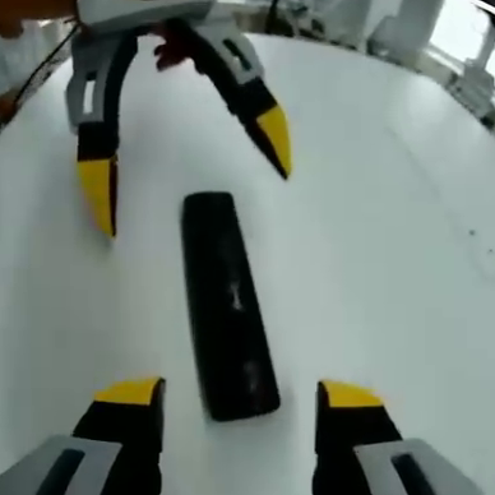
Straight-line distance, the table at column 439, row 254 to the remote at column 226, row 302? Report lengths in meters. 0.210
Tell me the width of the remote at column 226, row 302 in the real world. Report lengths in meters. 0.042
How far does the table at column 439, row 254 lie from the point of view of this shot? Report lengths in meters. 0.207
